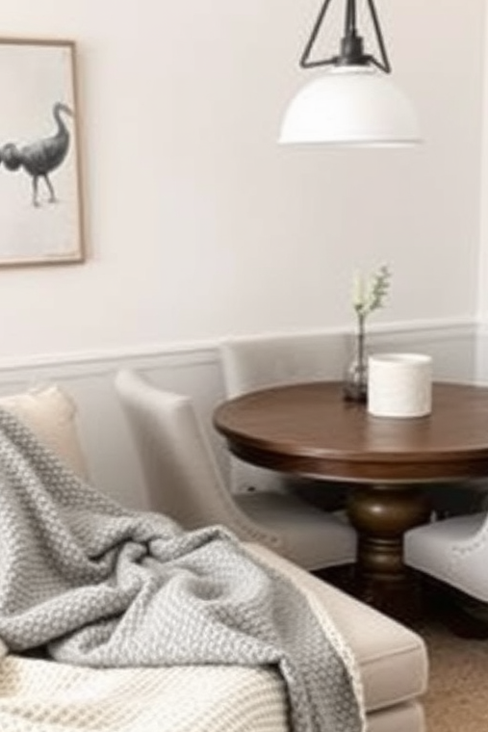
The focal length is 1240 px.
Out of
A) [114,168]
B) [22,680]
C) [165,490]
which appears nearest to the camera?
[22,680]

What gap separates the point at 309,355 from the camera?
4187mm

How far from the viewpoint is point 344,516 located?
382cm

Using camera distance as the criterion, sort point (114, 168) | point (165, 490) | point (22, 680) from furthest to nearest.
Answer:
point (114, 168), point (165, 490), point (22, 680)

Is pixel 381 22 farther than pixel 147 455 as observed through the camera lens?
Yes

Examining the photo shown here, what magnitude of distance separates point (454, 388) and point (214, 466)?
3.64 ft

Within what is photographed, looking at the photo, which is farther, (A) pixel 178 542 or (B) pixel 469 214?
(B) pixel 469 214

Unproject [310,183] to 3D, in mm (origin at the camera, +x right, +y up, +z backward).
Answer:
(231, 631, -4334)

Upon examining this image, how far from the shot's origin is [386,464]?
10.3 feet

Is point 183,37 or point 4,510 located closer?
point 4,510

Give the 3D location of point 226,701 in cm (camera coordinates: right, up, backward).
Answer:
(-3, -57, -211)

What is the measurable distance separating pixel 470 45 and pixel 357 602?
8.35 feet

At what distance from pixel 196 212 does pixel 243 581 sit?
1873mm

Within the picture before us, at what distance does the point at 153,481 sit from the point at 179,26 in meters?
1.53

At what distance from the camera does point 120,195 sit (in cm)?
403

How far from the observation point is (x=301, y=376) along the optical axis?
13.7 feet

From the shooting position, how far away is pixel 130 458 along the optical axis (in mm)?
4153

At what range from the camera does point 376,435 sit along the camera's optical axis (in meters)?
3.34

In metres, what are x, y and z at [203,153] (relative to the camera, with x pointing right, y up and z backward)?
(-0.13, 0.70, -4.13)

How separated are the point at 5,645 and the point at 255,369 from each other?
1854 millimetres

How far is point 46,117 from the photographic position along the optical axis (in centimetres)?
387

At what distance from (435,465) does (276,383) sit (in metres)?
1.04

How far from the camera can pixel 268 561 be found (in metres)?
2.84
